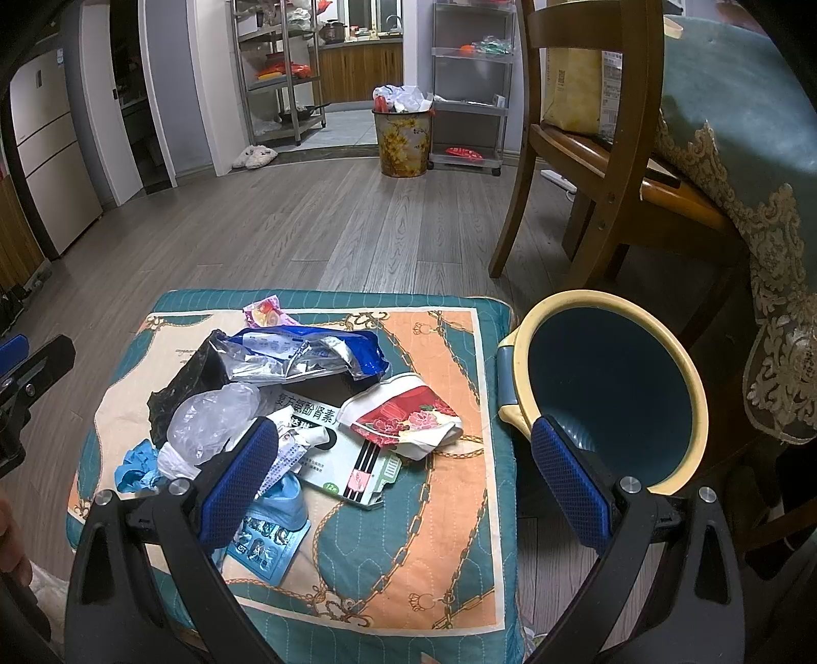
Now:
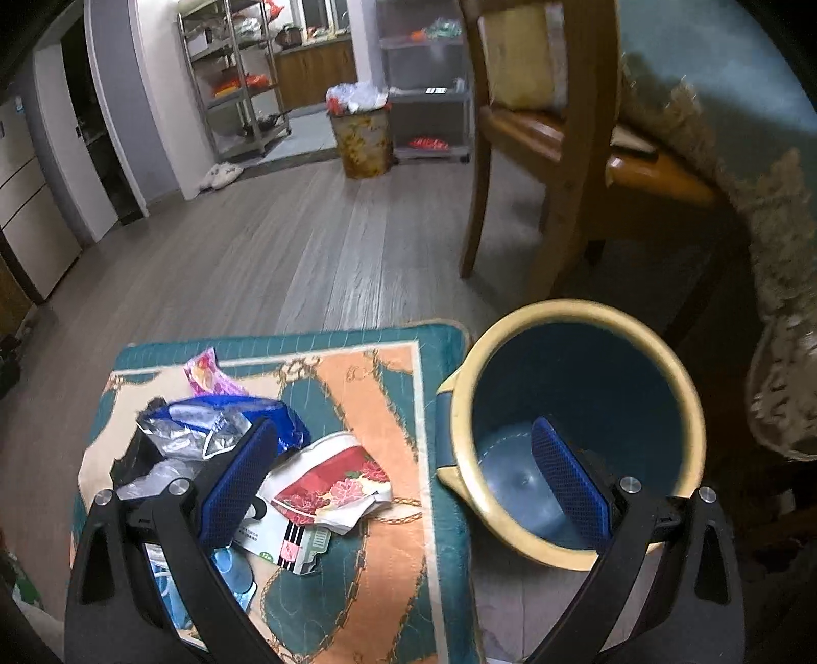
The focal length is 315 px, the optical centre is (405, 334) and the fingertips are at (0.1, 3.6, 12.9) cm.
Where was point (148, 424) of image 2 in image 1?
[221, 344]
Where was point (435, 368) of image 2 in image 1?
[492, 331]
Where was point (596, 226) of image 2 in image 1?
[628, 232]
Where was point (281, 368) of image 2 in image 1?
[347, 319]
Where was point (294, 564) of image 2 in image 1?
[362, 493]
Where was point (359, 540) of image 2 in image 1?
[425, 473]
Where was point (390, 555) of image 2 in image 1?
[454, 488]
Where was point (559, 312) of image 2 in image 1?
[594, 299]
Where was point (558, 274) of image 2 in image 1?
[594, 269]
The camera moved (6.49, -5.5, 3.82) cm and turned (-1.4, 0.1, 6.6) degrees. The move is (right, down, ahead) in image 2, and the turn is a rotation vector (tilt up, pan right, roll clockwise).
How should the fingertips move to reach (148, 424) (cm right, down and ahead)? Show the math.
Same point in image 1: (221, 344)
Lens distortion: too large to triangulate
Depth ≈ 19.1 cm
Right of the camera ≈ -21.7 cm
Down from the camera ≈ 7.6 cm
Offset = (right, down, depth) - fingertips = (-21.7, 7.6, 19.1) - (0.1, 3.6, 12.9) = (-21.8, 4.0, 6.2) cm
Would the fingertips close on that exact spot? no
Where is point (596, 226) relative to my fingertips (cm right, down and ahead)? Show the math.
Same point in image 1: (628, 232)
Lens distortion: too large to triangulate
Depth ≈ 25.3 cm
Right of the camera ≈ 18.6 cm
Down from the camera ≈ -10.6 cm
Offset = (right, down, depth) - fingertips = (18.6, -10.6, 25.3) - (0.1, 3.6, 12.9) = (18.5, -14.2, 12.4) cm
Would the fingertips close on that exact spot? no
